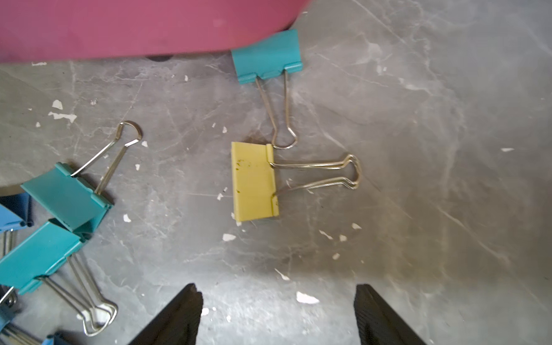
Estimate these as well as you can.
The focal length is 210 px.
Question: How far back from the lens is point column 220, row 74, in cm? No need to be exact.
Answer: Approx. 17 cm.

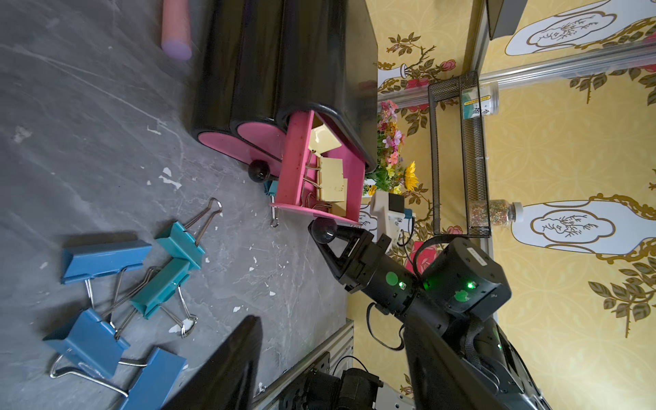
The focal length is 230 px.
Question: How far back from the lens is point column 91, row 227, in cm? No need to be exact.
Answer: Approx. 19 cm.

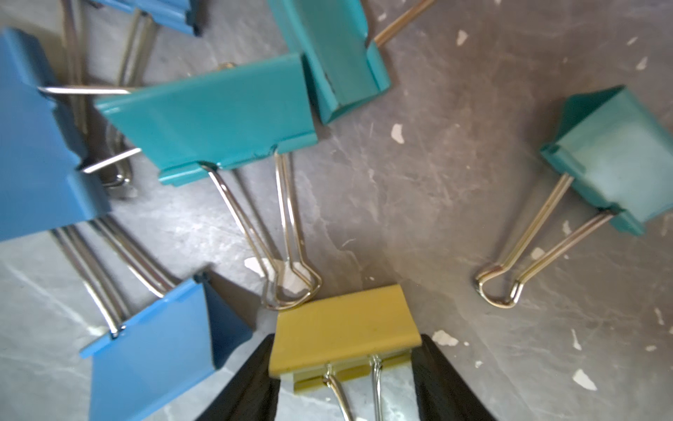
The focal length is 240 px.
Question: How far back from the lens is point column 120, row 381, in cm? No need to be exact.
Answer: Approx. 8 cm.

